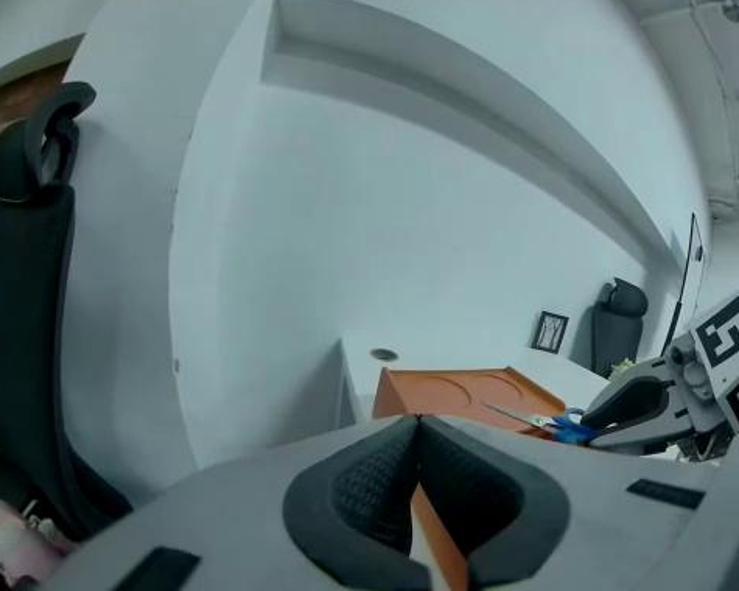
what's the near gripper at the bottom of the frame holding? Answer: It doesn't appear to be holding anything; its dark fingertips are closed together at the tips.
What is the distance between the camera and the spot at (378, 136), in mm? Format: JSON Answer: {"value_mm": 550}
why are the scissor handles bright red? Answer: They aren't red, the scissor handles are blue.
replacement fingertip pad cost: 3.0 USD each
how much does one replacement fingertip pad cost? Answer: A replacement fingertip pad costs 3.0 USD.
Which is nearer in depth, the spot at (453, 389) or the spot at (217, 230)? Format: JSON Answer: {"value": "spot at (453, 389)"}
Tell me how far into the scene the spot at (307, 223) sits, measured from the camera. [mm] Format: JSON Answer: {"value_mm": 572}
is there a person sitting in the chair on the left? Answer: No, the chair on the left has nobody in it.
